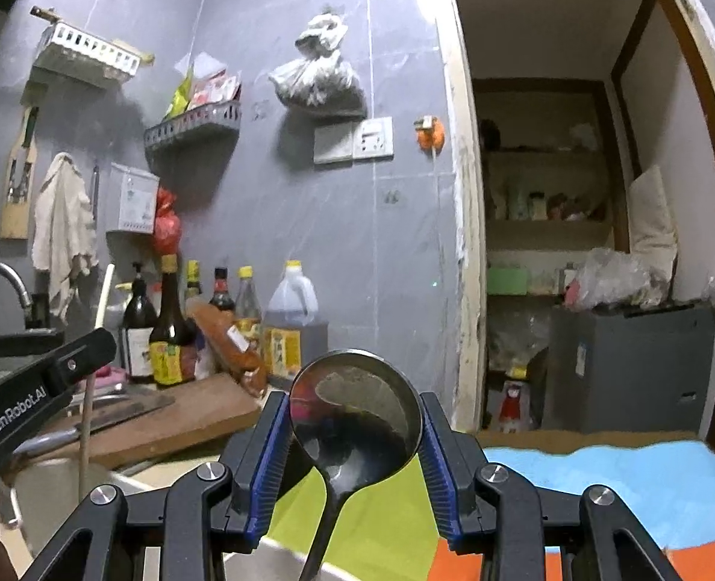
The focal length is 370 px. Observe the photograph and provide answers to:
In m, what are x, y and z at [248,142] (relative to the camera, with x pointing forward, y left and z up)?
(0.824, 0.262, 0.361)

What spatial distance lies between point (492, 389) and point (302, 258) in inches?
55.05

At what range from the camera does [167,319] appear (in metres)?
0.664

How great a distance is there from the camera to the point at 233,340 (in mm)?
659

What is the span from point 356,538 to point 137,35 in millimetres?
1182

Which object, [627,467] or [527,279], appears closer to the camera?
[627,467]

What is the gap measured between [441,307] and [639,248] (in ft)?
4.265

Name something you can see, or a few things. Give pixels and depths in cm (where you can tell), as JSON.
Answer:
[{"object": "cloth", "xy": [623, 482], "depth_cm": 26.4}, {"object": "chopstick", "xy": [87, 434]}, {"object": "metal spoon", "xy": [352, 434], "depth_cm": 10.4}]

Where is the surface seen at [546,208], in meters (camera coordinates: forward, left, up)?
(1.762, -1.004, 0.443)

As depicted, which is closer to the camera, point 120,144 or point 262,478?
point 262,478

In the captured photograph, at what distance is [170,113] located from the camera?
0.773m

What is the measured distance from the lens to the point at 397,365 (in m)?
0.715

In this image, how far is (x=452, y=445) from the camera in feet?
0.297

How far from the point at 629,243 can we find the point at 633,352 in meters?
0.958

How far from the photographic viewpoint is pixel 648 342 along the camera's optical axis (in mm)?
831

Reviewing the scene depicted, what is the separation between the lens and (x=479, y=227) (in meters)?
0.677

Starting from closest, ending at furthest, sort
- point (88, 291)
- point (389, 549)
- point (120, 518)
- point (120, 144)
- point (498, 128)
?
1. point (120, 518)
2. point (389, 549)
3. point (88, 291)
4. point (120, 144)
5. point (498, 128)

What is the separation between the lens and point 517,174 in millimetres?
1815
